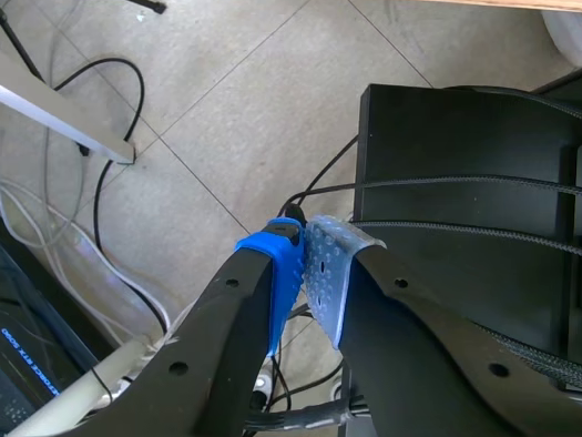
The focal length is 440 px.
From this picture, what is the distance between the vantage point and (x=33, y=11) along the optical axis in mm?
804

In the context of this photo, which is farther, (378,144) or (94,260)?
(94,260)

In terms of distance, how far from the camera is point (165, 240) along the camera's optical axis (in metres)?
0.805

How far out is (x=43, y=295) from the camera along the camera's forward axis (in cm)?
69.8

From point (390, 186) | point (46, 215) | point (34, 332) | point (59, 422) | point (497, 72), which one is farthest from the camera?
point (497, 72)

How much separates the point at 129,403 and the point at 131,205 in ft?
2.613

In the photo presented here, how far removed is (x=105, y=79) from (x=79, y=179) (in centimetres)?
19.7

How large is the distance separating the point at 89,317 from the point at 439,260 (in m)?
0.664

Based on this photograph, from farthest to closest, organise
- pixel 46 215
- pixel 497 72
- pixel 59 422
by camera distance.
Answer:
pixel 497 72, pixel 46 215, pixel 59 422

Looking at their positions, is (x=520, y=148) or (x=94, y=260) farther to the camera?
(x=94, y=260)

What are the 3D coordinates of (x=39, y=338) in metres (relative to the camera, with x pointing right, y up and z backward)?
(-0.399, -0.192, -0.668)

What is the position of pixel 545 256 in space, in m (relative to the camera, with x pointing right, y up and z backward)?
(0.193, -0.029, -0.337)

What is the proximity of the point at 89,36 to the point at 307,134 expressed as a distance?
0.457 m

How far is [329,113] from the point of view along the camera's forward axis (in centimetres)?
82.7

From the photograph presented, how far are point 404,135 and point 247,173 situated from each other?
1.670ft

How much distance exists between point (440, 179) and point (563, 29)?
70.7cm

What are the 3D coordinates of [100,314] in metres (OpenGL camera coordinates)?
(-0.347, -0.175, -0.774)

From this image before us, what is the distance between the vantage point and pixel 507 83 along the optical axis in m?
0.845

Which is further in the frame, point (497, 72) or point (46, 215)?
point (497, 72)

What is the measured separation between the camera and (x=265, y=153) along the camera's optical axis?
820 mm

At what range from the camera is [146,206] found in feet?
2.640

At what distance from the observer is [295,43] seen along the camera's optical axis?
0.827 metres

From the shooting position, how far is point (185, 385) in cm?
6.2
